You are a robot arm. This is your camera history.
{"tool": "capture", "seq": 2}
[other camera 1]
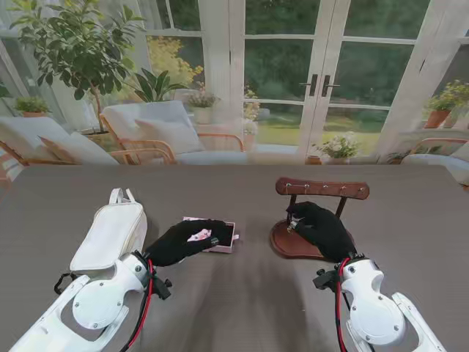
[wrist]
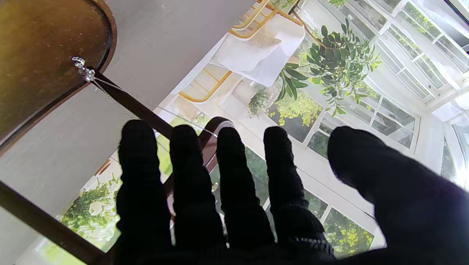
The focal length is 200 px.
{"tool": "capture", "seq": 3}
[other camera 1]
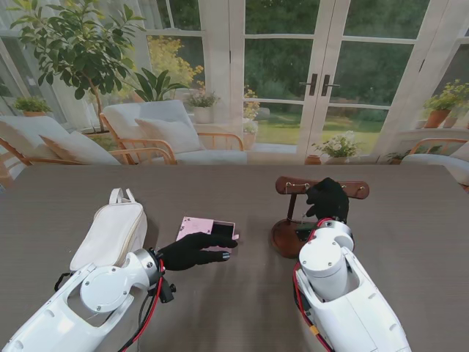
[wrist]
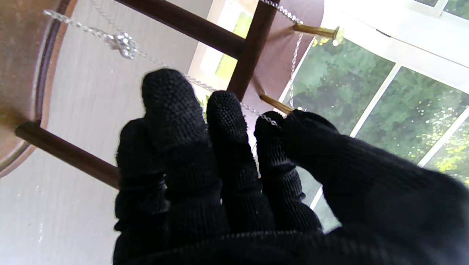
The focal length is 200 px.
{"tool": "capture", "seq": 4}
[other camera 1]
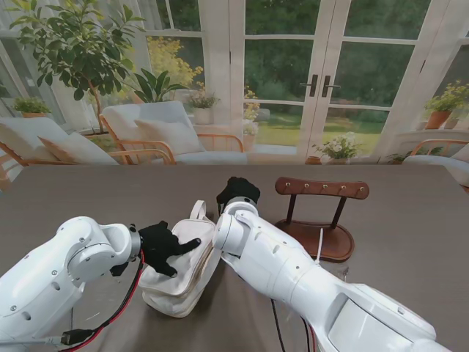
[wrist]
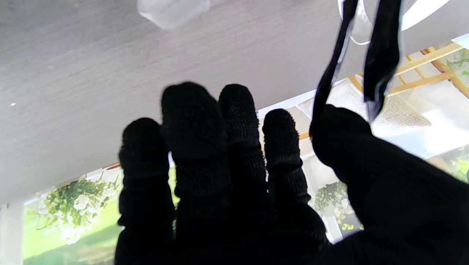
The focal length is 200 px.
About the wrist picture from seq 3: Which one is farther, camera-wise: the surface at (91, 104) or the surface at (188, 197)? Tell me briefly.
The surface at (91, 104) is the farther one.
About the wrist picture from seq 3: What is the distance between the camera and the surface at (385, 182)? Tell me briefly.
About 5.7 cm from the camera.
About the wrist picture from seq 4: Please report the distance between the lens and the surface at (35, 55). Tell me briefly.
About 12.6 cm.
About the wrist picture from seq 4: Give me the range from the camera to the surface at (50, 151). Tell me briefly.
It's roughly 25.6 cm from the lens.
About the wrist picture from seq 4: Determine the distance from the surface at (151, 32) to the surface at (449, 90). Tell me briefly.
Close to 57.2 cm.
